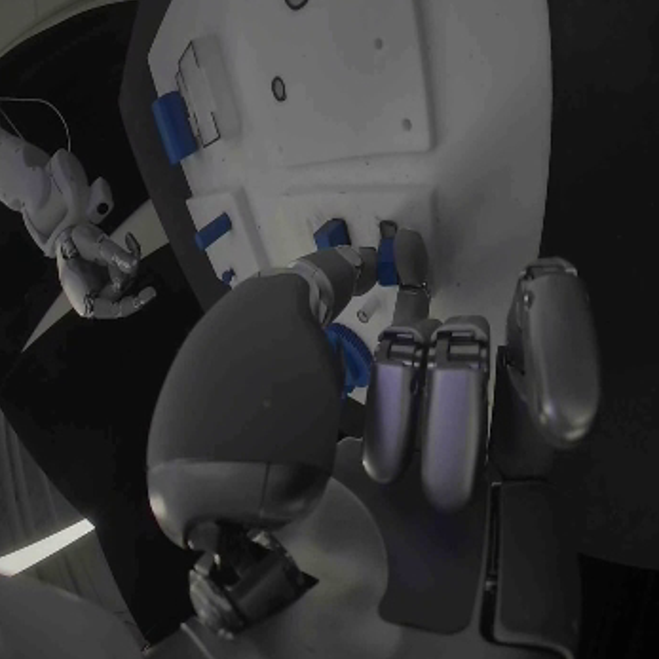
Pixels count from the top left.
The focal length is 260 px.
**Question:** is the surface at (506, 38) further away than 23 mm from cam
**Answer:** Yes.

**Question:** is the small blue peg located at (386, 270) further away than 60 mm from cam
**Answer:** Yes.

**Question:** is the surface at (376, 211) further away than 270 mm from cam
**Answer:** No.

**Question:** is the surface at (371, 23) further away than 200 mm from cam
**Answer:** No.

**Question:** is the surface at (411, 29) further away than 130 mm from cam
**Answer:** No.

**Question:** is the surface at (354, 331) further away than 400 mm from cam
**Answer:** No.

